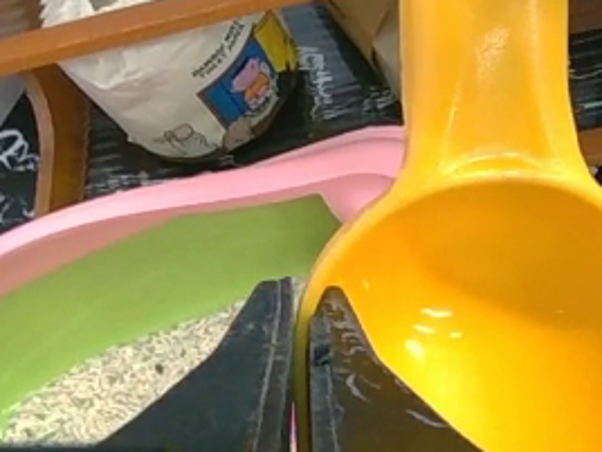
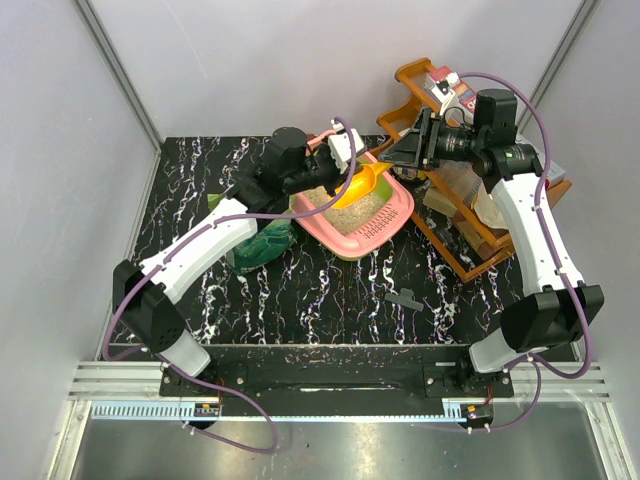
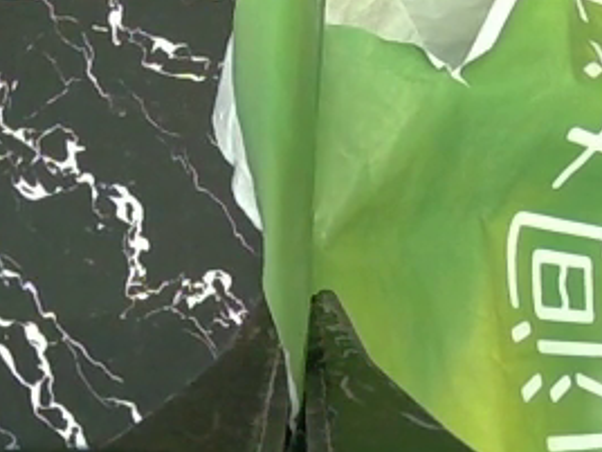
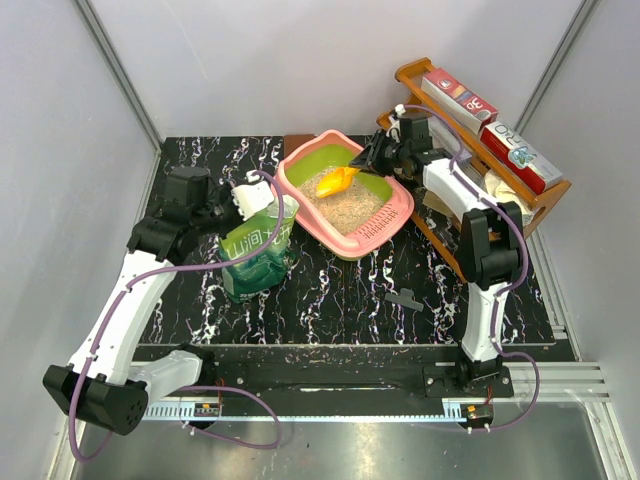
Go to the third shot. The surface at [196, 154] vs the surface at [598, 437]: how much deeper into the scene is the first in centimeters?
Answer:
Around 27.1cm.
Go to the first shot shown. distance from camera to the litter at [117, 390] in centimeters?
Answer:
Around 51.2cm.
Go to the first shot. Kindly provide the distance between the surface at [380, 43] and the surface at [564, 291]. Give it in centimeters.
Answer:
Around 36.7cm.
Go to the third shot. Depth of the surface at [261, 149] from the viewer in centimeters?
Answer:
Around 12.8cm.
